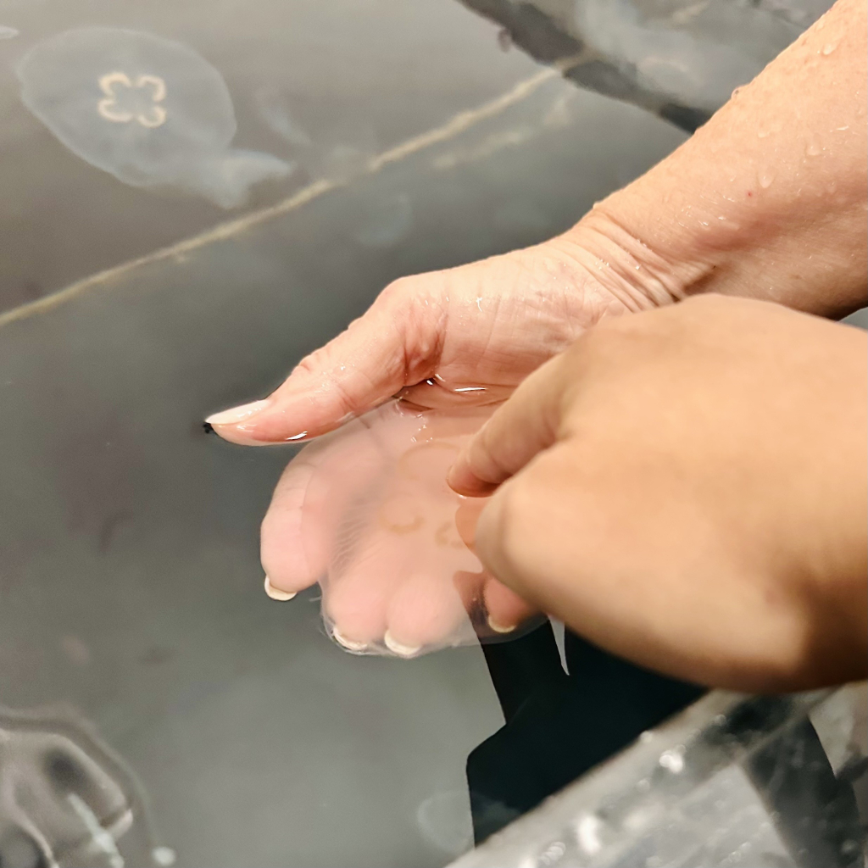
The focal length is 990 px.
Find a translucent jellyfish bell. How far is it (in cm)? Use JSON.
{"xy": [142, 113], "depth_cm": 42.0}
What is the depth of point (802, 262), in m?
0.363
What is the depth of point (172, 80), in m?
0.427
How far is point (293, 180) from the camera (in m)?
0.408
